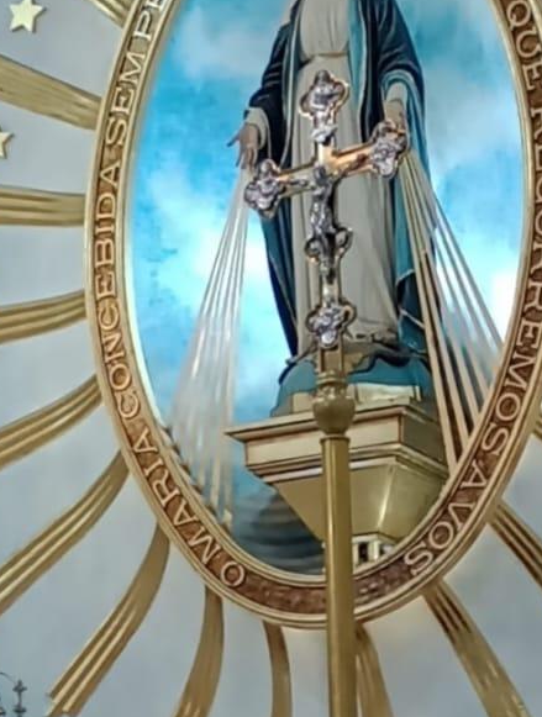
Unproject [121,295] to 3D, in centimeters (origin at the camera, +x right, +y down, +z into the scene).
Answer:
(-53, -22, 923)

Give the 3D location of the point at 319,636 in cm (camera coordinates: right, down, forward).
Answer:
(16, 93, 866)

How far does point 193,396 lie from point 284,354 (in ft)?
1.19

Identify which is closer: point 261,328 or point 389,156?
point 389,156

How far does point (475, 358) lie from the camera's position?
8.47m

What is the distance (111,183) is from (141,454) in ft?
3.39

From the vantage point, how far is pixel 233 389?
8977mm

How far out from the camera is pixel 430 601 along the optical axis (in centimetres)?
841

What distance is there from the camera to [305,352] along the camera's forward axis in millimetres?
8816

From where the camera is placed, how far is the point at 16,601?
9.23 meters

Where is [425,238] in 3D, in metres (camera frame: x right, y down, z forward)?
(0.52, -0.40, 8.70)

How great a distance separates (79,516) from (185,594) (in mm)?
533

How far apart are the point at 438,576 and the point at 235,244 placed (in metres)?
1.54

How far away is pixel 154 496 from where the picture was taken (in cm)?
893

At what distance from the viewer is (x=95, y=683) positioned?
9.00 m

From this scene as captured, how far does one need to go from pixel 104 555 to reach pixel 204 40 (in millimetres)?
1887

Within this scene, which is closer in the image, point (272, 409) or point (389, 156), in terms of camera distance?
point (389, 156)

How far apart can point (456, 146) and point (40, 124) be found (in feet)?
5.76

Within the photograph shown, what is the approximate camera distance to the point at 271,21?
9246 millimetres

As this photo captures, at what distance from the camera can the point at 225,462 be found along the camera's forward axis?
889 cm
